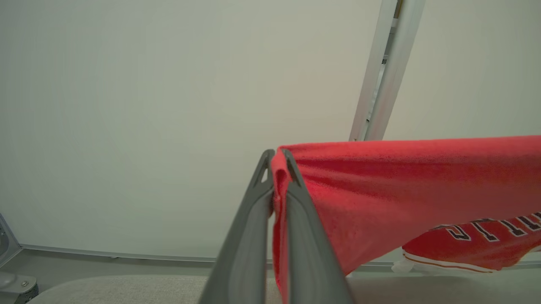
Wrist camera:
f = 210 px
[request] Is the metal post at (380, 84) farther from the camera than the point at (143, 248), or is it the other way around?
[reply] It's the point at (143, 248).
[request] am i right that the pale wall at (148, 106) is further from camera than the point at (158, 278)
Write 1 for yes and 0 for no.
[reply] 1
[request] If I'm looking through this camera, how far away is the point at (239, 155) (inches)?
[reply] The point at (239, 155) sits about 19.1 in away.
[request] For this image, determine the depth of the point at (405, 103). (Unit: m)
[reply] Approximately 0.430 m.
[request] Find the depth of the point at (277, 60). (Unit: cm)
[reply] Roughly 40.4 cm from the viewpoint.
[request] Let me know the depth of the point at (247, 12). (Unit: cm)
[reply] I'd estimate 37.4 cm.
